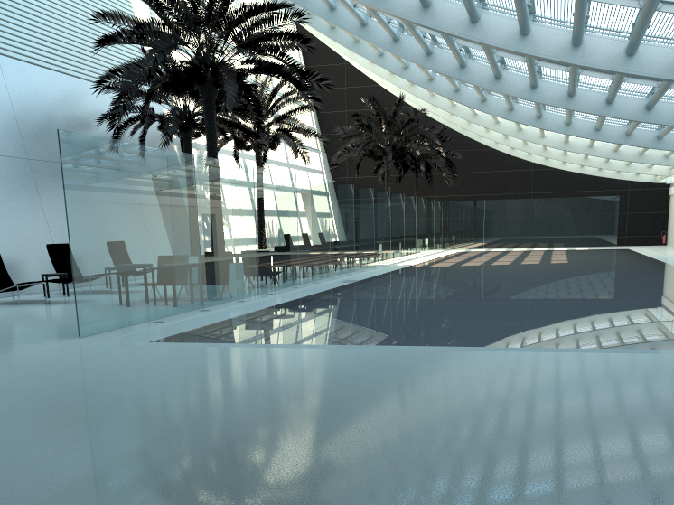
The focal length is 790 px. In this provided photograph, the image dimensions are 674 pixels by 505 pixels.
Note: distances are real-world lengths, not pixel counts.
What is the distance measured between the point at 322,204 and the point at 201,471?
17717 mm

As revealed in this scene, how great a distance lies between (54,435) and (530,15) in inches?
505

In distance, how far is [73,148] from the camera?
10.8 metres

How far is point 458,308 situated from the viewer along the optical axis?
13652mm

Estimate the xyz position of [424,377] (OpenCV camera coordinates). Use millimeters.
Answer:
(800, 1128, 7157)

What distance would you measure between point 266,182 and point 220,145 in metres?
10.9

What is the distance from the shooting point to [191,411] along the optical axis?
5.97 metres

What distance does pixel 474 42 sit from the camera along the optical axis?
15875mm

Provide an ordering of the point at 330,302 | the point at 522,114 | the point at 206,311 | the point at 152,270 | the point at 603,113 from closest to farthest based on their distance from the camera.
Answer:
the point at 152,270 → the point at 206,311 → the point at 330,302 → the point at 603,113 → the point at 522,114

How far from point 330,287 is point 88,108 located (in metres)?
9.81

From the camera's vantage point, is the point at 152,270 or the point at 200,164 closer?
the point at 152,270

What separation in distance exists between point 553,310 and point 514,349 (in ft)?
14.3

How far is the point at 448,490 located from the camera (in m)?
3.96

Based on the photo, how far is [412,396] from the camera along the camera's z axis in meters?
6.34

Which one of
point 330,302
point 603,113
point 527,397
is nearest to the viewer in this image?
point 527,397

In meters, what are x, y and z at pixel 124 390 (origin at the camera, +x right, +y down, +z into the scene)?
(-1.88, 1.20, 6.87)

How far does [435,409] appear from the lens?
5.83 m

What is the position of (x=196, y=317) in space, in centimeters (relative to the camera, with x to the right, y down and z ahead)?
(-231, 106, 1300)

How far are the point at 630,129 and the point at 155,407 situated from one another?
877 inches

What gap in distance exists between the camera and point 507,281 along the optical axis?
19930mm

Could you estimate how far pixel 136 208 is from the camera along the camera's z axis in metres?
12.3

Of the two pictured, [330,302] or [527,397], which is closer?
[527,397]
